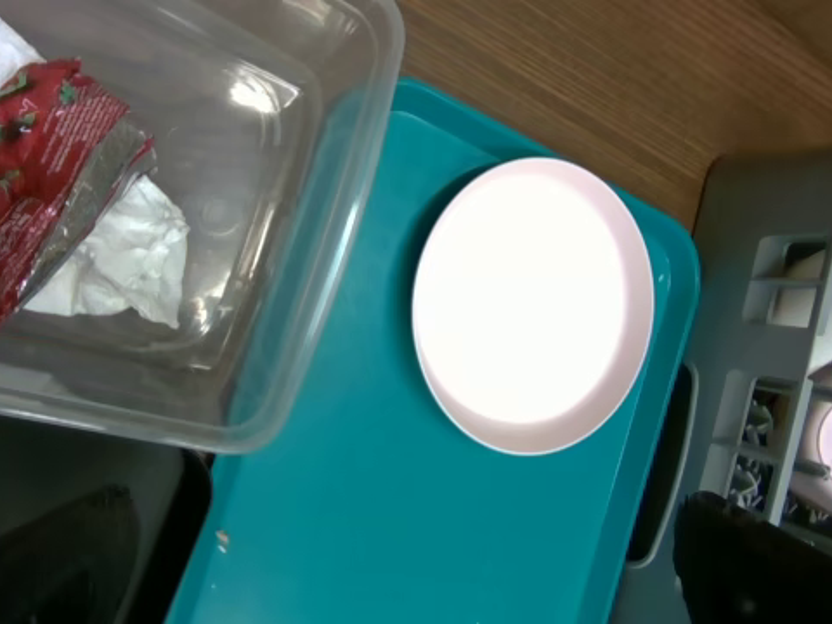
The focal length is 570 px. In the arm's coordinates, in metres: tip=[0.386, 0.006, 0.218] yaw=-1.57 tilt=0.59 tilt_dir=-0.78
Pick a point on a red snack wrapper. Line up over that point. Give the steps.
Red snack wrapper: pixel (58, 155)
Going straight down, the gripper lands at: (261, 385)
Gap right in the picture ≈ -0.069 m
Gap up in the picture ≈ 0.086 m
Picture right, in the arm's axes = (cos(yaw), sin(yaw)) = (cos(-1.57), sin(-1.57)) = (0.001, -1.000)
Picture up, in the arm's axes = (-sin(yaw), cos(yaw)) = (1.000, 0.001)
Move = gap right × picture right + gap up × picture up = -0.069 × (0.001, -1.000) + 0.086 × (1.000, 0.001) = (0.086, 0.069) m
Goal = tip + move = (0.386, 0.006) + (0.086, 0.069) = (0.472, 0.075) m
Length of the move = √(0.086² + 0.069²) = 0.110 m
Lined up before moving (within 0.02 m)? 0.110 ≥ 0.02, so no
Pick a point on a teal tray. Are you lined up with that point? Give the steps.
Teal tray: pixel (394, 526)
Going straight down, the gripper lands at: (261, 385)
Gap right in the picture ≈ 0.099 m
Gap up in the picture ≈ -0.110 m
Picture right, in the arm's axes = (cos(yaw), sin(yaw)) = (cos(-1.57), sin(-1.57)) = (0.001, -1.000)
Picture up, in the arm's axes = (-sin(yaw), cos(yaw)) = (1.000, 0.001)
Move = gap right × picture right + gap up × picture up = 0.099 × (0.001, -1.000) + (-0.110) × (1.000, 0.001) = (-0.110, -0.099) m
Goal = tip + move = (0.386, 0.006) + (-0.110, -0.099) = (0.276, -0.093) m
Length of the move = √((-0.110)² + (-0.099)²) = 0.148 m
Lined up (within 0.02 m)? 0.148 ≥ 0.02, so no
